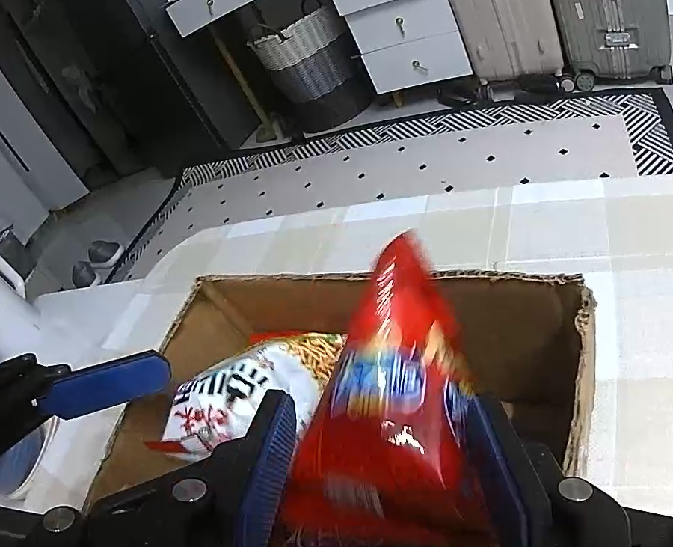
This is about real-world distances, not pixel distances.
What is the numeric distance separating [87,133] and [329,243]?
283.5 cm

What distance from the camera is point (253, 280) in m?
0.24

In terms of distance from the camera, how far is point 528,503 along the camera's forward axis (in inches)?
2.79

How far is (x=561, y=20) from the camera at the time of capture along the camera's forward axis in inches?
46.94

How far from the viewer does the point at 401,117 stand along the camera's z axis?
5.446 ft

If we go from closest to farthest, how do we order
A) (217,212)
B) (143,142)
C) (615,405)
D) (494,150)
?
(615,405) → (494,150) → (217,212) → (143,142)

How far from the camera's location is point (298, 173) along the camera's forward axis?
1.72m

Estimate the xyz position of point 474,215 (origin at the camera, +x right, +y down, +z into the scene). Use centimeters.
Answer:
(11.6, -4.9, 37.5)

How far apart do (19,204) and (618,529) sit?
13.395 ft

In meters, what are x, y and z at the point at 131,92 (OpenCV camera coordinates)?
(-1.083, -0.940, 2.101)

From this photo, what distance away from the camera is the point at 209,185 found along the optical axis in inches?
81.20

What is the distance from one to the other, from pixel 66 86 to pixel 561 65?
265.1 centimetres

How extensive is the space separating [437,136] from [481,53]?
350 millimetres

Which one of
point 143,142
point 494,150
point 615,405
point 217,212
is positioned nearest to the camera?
point 615,405

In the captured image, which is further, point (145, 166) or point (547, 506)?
point (145, 166)

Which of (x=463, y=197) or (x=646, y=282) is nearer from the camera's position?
(x=646, y=282)

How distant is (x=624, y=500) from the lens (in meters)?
0.18

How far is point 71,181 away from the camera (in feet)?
9.75

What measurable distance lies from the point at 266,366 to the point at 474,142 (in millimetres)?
1305

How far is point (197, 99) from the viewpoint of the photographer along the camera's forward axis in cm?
198.7

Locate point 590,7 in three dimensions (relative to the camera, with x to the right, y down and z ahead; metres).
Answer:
(0.771, -0.850, 1.105)

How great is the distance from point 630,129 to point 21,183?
4.00m

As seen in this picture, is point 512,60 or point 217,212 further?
point 217,212
